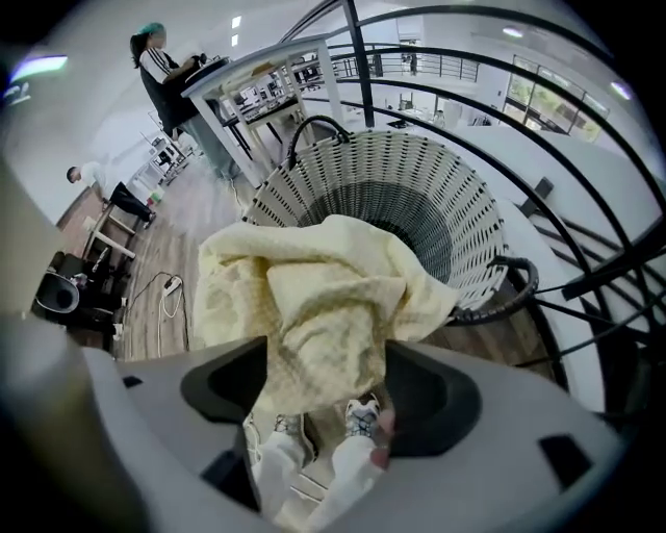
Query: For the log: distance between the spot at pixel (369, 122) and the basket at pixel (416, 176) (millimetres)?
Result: 929
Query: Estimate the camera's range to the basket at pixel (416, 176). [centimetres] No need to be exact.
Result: 31
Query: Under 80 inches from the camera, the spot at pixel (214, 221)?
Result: Yes
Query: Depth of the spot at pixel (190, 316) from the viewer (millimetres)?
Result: 725
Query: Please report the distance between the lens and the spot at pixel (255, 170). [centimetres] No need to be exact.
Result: 118
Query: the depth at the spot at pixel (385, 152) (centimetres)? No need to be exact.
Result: 29
